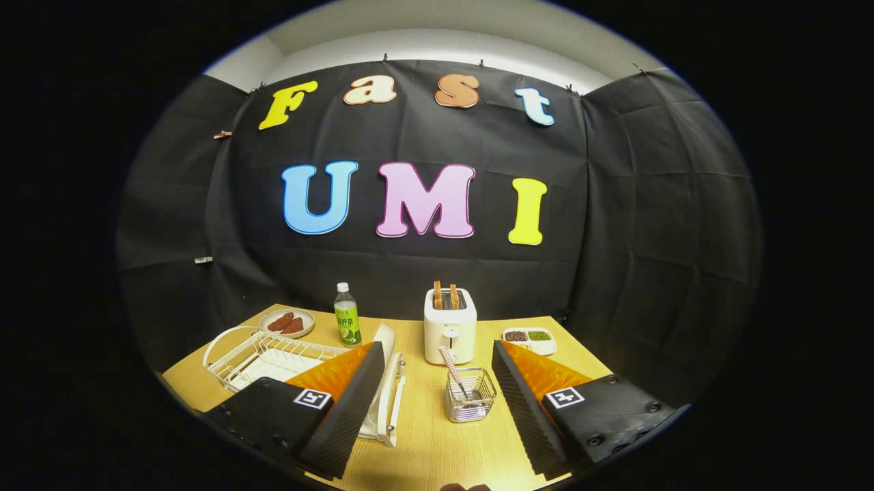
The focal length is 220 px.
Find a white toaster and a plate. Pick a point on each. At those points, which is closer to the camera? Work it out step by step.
White toaster: pixel (450, 324), depth ≈ 45.4 cm
Plate: pixel (544, 348), depth ≈ 51.9 cm
Depths: 45.4 < 51.9
Closer: white toaster
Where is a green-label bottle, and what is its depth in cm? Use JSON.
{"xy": [344, 304], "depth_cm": 51.0}
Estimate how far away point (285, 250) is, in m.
0.725
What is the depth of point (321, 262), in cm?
75.2
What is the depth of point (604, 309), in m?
0.755
